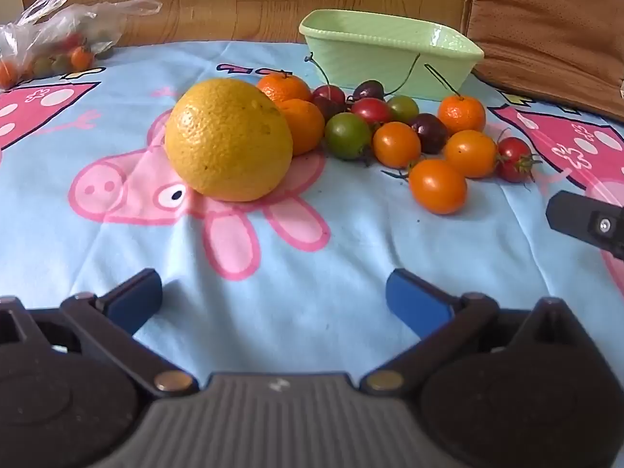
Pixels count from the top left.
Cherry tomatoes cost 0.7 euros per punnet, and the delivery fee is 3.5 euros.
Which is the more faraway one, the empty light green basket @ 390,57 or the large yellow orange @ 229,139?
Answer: the empty light green basket
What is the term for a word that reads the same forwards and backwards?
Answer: Such a word is called a palindrome.
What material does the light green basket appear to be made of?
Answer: The light green basket appears to be made of plastic.
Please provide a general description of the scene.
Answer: A group of small round fruits in orange, red, green and dark tones lies on a printed cloth, beside one much larger yellow citrus fruit. A basket stands behind them, and a clear bag holding more small items is at the upper left. The dark jaws of a gripper are visible in the foreground.
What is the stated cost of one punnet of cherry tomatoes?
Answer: 0.7 euros
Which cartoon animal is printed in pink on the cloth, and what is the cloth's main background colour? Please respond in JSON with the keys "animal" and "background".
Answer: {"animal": "pig", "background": "light blue"}
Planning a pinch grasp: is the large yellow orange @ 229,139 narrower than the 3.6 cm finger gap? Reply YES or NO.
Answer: NO
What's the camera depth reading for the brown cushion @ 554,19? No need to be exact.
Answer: roughly 38 cm
